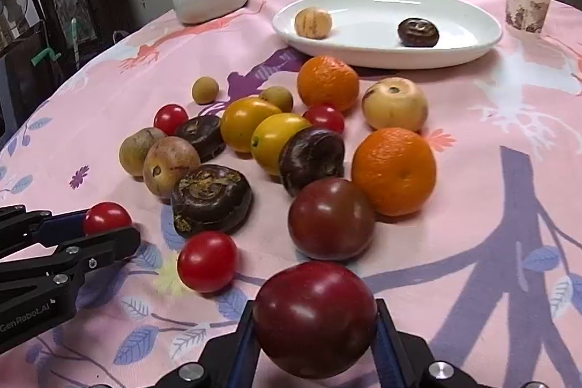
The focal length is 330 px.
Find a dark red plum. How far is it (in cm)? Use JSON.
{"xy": [314, 317], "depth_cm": 9.4}
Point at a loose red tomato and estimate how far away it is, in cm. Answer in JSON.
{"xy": [207, 260], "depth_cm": 14.6}
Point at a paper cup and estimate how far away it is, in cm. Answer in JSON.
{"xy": [528, 6], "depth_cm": 28.2}
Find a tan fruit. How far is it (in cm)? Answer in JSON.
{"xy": [312, 21], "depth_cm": 30.4}
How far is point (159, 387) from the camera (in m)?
0.066
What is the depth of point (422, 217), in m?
0.175
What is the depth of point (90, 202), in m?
0.219
